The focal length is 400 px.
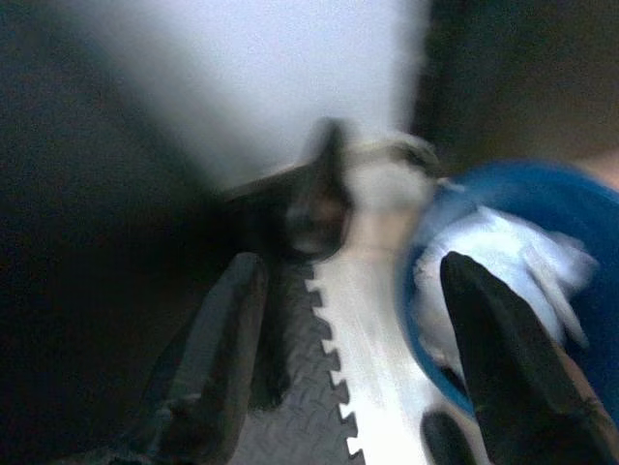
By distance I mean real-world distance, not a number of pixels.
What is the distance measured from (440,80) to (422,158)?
0.239 meters

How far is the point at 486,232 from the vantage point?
0.578m

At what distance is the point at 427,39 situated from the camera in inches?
19.30

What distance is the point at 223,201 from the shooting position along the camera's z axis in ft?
2.765

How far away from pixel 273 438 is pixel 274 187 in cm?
48.6

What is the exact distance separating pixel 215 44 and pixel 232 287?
0.493 m

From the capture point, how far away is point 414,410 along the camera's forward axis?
2.180 ft

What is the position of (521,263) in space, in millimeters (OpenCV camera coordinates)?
(303, 46, 567)

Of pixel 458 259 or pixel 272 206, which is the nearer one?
pixel 458 259

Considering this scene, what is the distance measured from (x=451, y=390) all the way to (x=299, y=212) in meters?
0.321

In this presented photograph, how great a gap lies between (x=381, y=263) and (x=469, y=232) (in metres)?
0.226

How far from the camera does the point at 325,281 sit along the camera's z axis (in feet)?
2.585

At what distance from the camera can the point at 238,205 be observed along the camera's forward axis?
2.781 feet

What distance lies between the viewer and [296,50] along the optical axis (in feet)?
1.741

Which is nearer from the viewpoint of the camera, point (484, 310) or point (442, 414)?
point (484, 310)

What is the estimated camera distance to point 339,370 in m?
0.714

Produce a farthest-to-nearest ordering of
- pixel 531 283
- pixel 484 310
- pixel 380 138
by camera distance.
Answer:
pixel 380 138 > pixel 531 283 > pixel 484 310

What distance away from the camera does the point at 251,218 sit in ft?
2.767

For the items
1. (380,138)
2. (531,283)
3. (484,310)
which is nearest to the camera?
(484,310)

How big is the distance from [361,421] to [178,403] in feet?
2.255

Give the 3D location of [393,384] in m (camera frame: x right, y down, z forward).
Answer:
(0.141, 0.266, 0.686)

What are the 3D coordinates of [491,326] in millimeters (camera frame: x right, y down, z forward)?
(36, 19, 78)

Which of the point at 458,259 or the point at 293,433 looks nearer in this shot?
the point at 458,259
